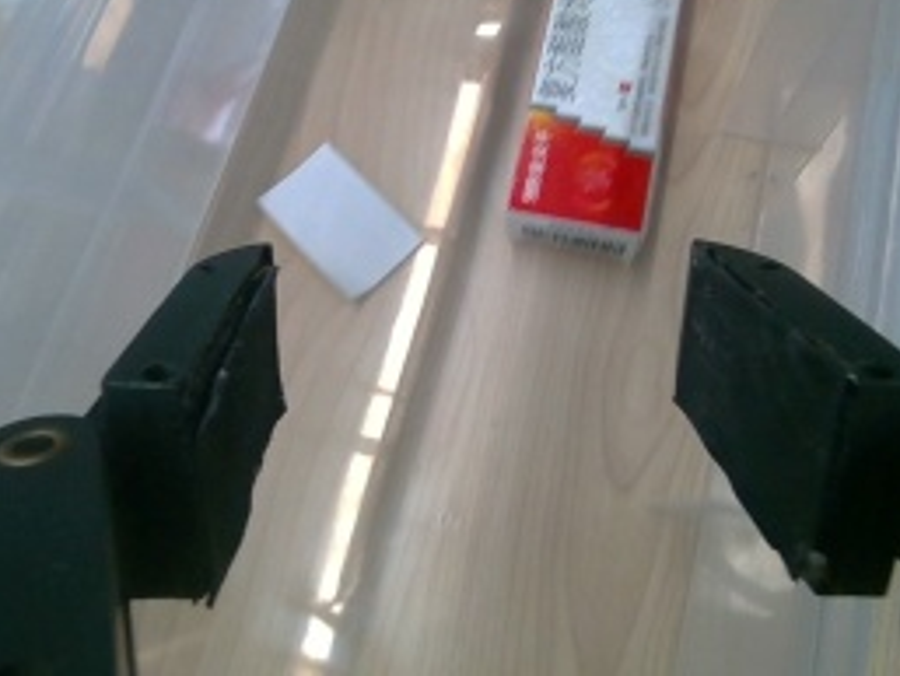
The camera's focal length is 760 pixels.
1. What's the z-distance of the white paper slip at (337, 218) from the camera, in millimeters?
259 millimeters
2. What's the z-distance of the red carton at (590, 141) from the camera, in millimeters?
227 millimeters
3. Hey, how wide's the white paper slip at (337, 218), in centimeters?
3.3 centimeters
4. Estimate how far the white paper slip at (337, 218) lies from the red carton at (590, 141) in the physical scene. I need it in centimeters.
8.7 centimeters
